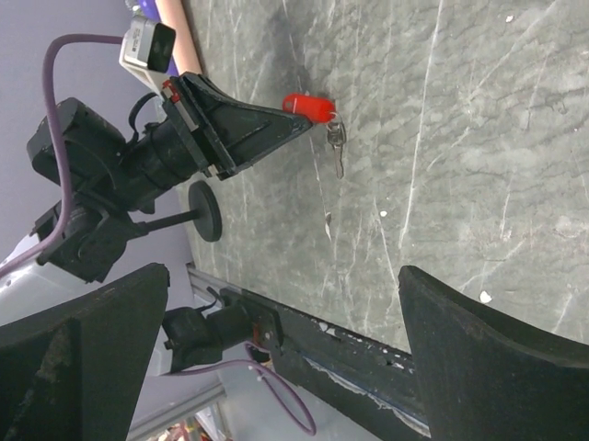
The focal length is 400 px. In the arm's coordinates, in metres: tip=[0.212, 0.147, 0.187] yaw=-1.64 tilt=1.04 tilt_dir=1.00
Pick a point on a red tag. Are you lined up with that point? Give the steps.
Red tag: at (315, 107)
Where the gripper would land if lowered vertically: (534, 178)
Offset right in the picture: about -0.192 m
Offset up in the picture: about 0.017 m
Picture right, in the arm's axes = (cos(yaw), sin(yaw)) = (cos(-1.64), sin(-1.64)) = (-0.069, -0.998)
Picture up, in the arm's axes = (-sin(yaw), cos(yaw)) = (0.998, -0.069)
Move = offset right * picture right + offset up * picture up = -0.192 * (-0.069, -0.998) + 0.017 * (0.998, -0.069) = (0.030, 0.190) m
Goal = tip + move = (0.212, 0.147) + (0.030, 0.190) = (0.242, 0.337) m
Distance to move = sqrt(0.030^2 + 0.190^2) = 0.192 m
Lined up (within 0.02 m)? 0.192 >= 0.02, so no
